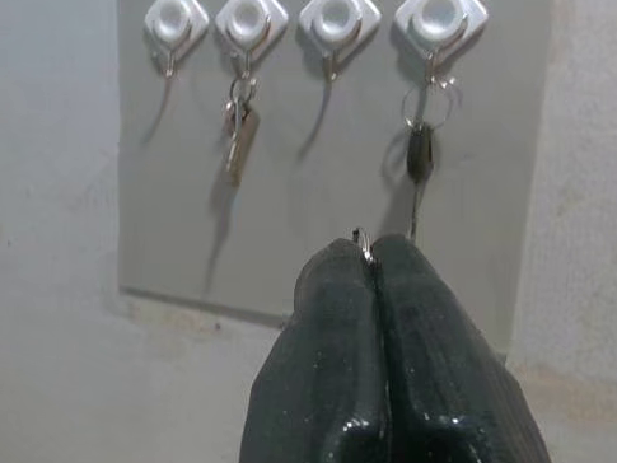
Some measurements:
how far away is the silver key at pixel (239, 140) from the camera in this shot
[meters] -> 0.353
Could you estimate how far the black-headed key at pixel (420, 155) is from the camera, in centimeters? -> 29.2
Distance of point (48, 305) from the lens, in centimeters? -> 44.9
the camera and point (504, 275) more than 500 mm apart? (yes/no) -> No.
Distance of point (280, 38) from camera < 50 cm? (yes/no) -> Yes.
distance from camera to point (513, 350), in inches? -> 12.2
